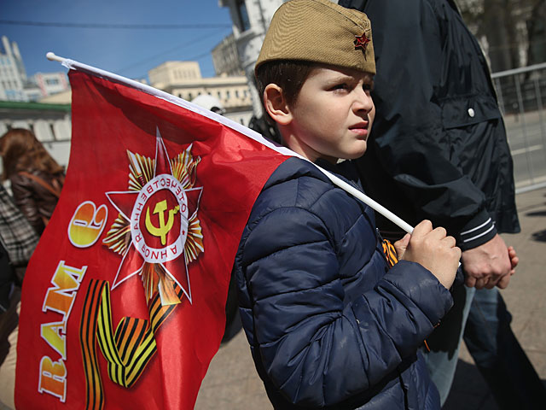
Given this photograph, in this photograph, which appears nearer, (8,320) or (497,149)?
(497,149)

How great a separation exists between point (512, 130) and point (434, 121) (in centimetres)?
508

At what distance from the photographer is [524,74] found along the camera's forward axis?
557 cm

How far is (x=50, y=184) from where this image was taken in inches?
167

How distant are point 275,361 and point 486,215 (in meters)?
0.99

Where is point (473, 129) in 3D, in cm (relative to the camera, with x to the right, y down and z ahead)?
(80, -30, 174)

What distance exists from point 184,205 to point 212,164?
0.20 meters

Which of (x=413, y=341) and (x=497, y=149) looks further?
(x=497, y=149)

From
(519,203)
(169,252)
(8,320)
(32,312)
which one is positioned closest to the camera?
(169,252)

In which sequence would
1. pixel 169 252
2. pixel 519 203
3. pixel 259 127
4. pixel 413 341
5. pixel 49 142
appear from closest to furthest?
pixel 413 341
pixel 169 252
pixel 259 127
pixel 519 203
pixel 49 142

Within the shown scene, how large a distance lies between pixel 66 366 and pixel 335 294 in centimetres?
112

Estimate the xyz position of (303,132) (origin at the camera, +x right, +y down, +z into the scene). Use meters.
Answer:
(0.09, -0.22, 1.36)

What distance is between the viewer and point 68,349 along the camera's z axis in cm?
163

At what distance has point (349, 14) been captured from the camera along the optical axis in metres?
1.32

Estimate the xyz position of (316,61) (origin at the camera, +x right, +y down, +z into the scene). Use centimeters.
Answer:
(12, -41, 126)

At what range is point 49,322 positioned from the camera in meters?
1.70

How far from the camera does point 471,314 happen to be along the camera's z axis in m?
2.08

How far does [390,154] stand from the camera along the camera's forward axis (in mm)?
1665

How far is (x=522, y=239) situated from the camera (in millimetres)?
4629

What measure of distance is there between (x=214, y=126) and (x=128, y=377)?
2.86 ft

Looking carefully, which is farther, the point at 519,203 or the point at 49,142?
the point at 49,142

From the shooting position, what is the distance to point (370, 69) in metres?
1.37

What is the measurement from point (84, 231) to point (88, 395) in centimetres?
60
